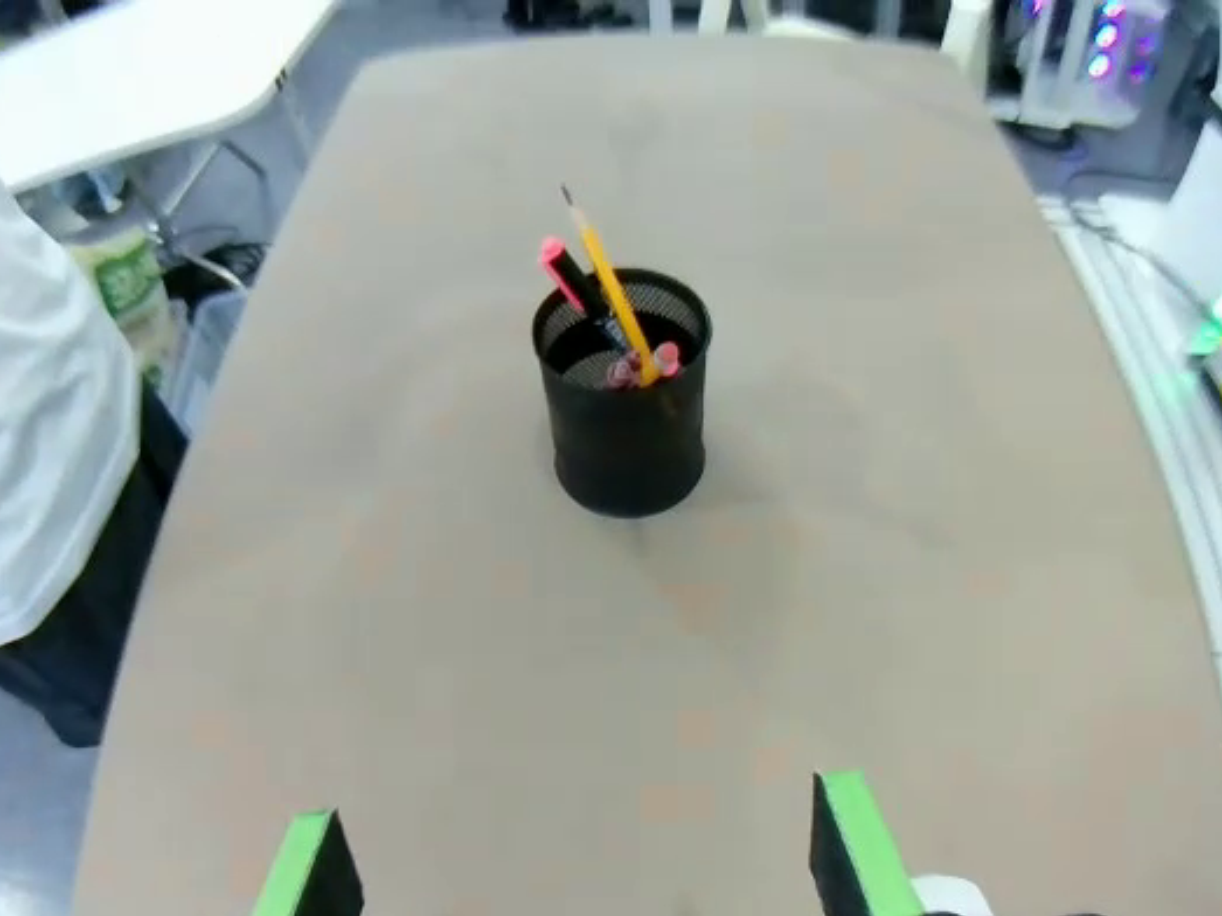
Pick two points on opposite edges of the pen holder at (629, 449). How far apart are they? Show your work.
Actual span ≈ 7.2 cm
Edges: (545, 393), (702, 393)
Apparent span = 702 - 545 = 157 px
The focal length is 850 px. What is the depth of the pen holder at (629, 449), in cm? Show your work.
Distance from the camera = focal length · actual span / apparent span = 850 · 7.2 / 157 = 39.0 cm
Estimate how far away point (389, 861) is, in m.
0.369
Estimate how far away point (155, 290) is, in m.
1.641
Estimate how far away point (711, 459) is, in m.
0.458
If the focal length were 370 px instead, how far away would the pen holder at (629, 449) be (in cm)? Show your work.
Distance from the camera = focal length · actual span / apparent span = 370 · 7.2 / 157 = 17.0 cm
